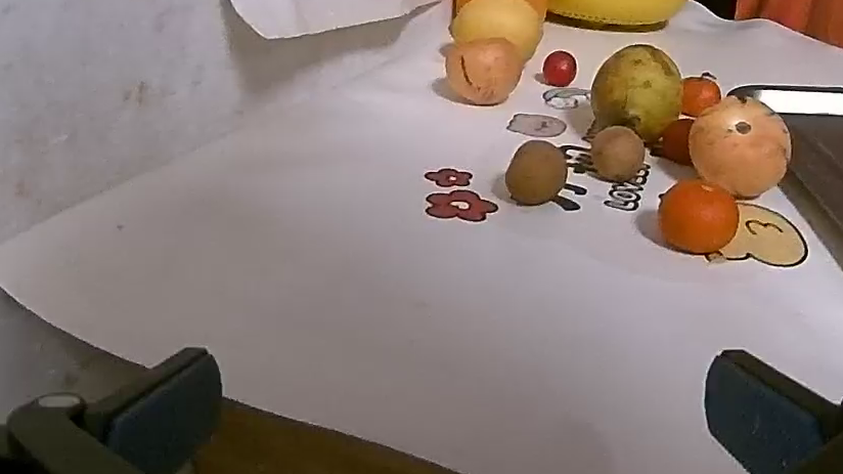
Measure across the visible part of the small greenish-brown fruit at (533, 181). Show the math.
Actual span: about 2.9 cm
Edge pixels: (522, 204), (551, 144)
Apparent span = sqrt((551 - 522)^2 + (204 - 144)^2) = 67 px
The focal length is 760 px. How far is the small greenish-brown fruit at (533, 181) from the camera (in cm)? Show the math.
Distance = focal length * actual span / apparent span = 760 * 2.9 / 67 = 32.9 cm
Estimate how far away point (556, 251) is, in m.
0.298
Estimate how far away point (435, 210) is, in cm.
32.5
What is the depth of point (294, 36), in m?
0.390
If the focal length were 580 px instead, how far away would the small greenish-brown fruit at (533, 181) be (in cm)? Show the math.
Distance = focal length * actual span / apparent span = 580 * 2.9 / 67 = 25.1 cm
